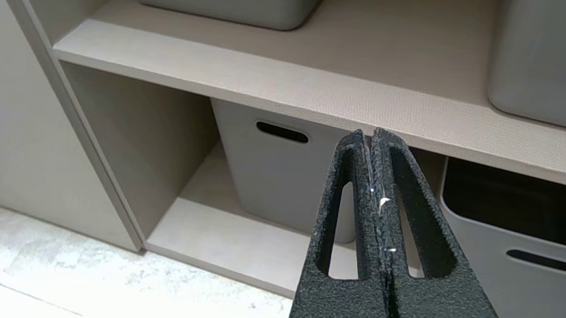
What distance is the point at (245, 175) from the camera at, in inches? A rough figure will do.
30 in

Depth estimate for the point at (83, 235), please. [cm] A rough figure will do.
89 cm

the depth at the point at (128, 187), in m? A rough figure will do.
0.73 m

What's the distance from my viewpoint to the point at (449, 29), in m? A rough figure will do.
0.53 m

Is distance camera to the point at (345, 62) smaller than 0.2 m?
No

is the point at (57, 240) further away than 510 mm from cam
Yes

